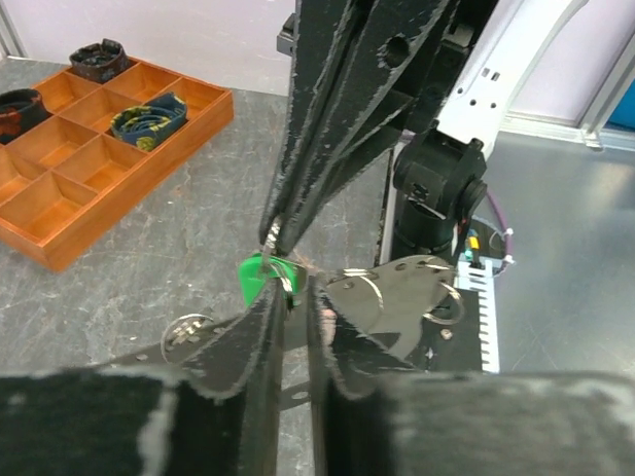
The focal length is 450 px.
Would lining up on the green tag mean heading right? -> No
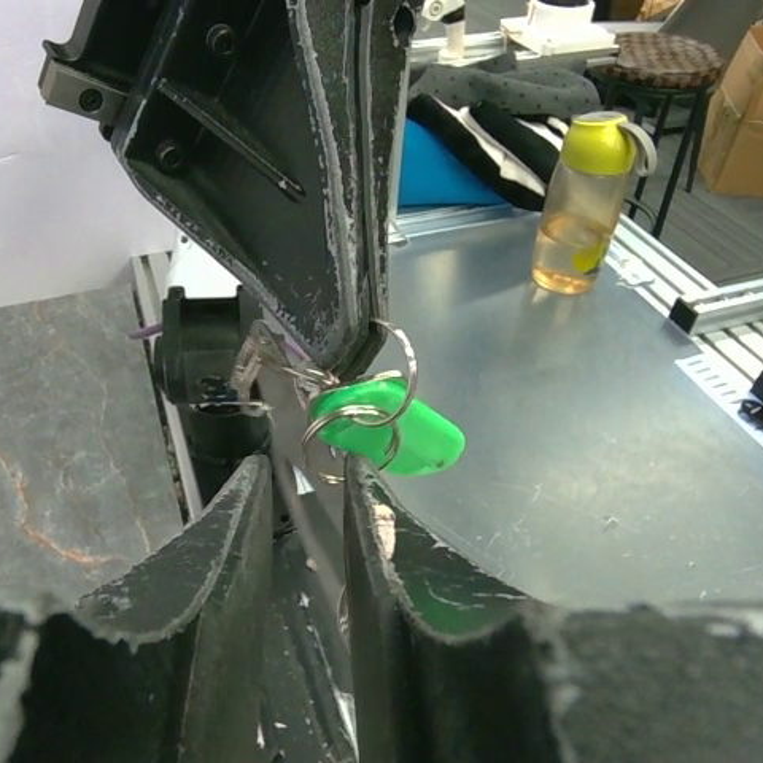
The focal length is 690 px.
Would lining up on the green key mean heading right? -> Yes
